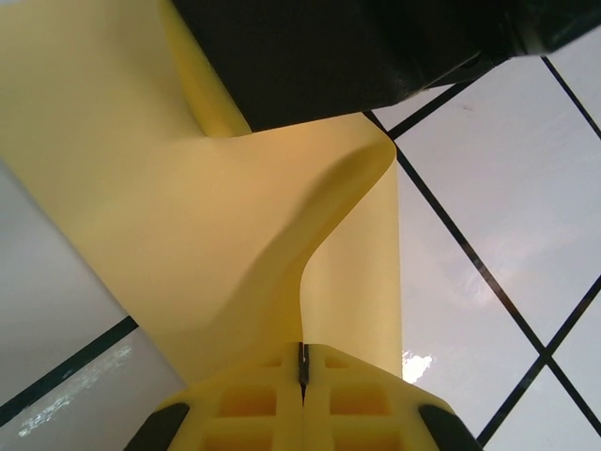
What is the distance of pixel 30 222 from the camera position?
9.7 centimetres

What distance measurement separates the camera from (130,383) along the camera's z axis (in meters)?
0.096

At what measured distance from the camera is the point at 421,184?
0.136 meters

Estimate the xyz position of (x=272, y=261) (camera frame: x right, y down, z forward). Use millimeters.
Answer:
(-8, 10, 113)

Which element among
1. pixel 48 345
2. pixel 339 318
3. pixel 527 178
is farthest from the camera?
pixel 527 178

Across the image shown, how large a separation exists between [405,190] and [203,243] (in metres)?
0.073

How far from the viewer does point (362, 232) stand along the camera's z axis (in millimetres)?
123

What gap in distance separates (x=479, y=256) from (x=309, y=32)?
10.7cm

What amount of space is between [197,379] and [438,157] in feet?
0.370

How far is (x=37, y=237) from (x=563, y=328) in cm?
18.1

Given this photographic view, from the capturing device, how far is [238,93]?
7.9cm

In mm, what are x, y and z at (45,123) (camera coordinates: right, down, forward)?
(-71, -29, 103)

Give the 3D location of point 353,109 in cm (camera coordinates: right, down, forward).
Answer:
(1.0, -2.2, 6.9)

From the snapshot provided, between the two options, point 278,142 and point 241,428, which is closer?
point 241,428

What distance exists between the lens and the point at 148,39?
11.6cm

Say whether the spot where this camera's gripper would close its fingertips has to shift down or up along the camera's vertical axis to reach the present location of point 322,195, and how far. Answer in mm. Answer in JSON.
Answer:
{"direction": "up", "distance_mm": 45}

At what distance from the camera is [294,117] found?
0.248 ft

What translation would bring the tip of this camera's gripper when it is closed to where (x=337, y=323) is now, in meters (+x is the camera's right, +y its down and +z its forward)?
(0.011, -0.005, 0.020)

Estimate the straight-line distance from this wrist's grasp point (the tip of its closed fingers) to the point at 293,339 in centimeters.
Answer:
1.6

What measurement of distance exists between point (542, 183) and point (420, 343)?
9.0cm

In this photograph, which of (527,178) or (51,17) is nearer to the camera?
(51,17)

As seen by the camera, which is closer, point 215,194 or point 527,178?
point 215,194

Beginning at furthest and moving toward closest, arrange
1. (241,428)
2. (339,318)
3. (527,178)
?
(527,178)
(339,318)
(241,428)

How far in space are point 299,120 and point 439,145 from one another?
0.087 metres

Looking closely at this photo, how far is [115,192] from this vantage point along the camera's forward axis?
0.105 meters

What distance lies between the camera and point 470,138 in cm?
14.8

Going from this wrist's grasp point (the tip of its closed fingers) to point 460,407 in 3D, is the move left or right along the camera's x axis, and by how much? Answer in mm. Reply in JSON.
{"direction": "right", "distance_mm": 53}
